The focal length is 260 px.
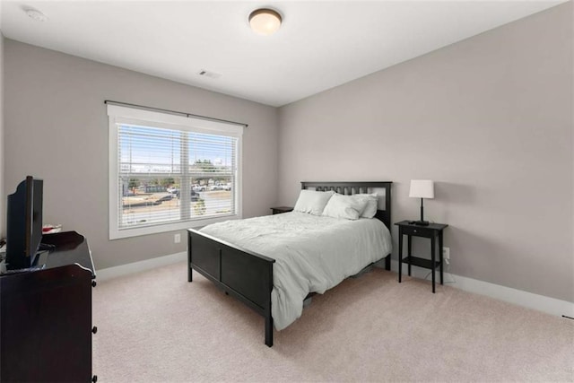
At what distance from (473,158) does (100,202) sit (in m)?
4.40

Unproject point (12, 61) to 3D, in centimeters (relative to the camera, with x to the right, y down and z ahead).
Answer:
(-286, -135, 268)

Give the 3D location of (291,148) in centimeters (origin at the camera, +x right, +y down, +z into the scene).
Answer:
(8, -83, 498)

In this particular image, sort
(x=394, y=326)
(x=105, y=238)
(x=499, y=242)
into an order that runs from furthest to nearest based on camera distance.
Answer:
(x=105, y=238), (x=499, y=242), (x=394, y=326)

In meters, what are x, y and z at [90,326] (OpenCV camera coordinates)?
(-0.95, 0.65, 1.24)

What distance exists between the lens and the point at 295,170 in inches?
193

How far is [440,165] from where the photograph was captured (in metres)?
3.01

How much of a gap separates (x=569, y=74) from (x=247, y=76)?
3413 millimetres

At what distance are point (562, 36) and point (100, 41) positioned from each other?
445cm

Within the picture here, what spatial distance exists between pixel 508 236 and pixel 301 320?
2.23 meters

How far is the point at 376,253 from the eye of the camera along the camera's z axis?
3131 mm

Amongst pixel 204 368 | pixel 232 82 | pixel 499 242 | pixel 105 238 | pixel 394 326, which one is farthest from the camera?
pixel 232 82

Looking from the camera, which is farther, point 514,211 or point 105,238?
point 105,238

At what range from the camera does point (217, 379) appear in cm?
162

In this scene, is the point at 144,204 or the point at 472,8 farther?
the point at 144,204

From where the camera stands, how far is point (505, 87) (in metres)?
2.56

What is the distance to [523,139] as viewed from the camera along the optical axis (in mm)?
2471

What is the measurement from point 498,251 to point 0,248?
4610 millimetres

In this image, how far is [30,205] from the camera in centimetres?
119

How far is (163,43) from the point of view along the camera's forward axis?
9.11 ft

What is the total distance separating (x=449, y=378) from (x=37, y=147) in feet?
14.0

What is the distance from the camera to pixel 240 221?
10.9 feet

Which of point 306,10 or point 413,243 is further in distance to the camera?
point 413,243
